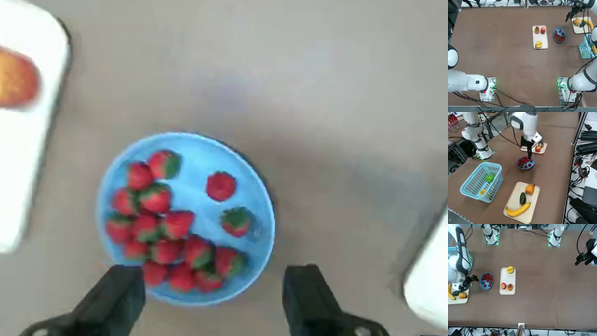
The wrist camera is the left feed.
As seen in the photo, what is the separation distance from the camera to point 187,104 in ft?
1.158

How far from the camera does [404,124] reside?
314 mm

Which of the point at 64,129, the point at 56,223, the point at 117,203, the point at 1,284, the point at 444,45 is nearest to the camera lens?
the point at 444,45

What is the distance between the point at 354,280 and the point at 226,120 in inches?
8.93

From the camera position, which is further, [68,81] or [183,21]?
[68,81]

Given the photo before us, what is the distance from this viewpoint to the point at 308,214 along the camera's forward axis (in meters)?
0.351

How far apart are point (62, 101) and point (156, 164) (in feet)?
0.470

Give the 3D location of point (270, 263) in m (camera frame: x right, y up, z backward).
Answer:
(0.054, -0.110, -0.371)

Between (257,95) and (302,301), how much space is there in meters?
0.260

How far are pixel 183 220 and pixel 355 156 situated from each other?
194 mm

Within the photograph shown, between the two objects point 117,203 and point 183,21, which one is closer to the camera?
point 183,21

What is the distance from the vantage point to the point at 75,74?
37.1cm

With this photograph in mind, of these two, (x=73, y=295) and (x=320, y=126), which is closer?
(x=320, y=126)

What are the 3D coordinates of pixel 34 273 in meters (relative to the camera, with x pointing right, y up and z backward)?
(-0.252, -0.140, -0.440)

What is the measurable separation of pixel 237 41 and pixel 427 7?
17.8 cm

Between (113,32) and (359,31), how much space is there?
252mm

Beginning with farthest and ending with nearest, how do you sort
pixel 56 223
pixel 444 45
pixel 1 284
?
1. pixel 1 284
2. pixel 56 223
3. pixel 444 45

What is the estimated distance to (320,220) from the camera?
1.148 ft

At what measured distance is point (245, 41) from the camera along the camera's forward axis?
32.8cm

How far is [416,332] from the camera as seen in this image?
35.4 centimetres

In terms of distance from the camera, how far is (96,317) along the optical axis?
9.9 centimetres

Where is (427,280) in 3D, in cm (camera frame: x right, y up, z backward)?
(21.8, -12.1, -33.8)

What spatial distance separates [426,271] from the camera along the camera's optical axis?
33.6 centimetres
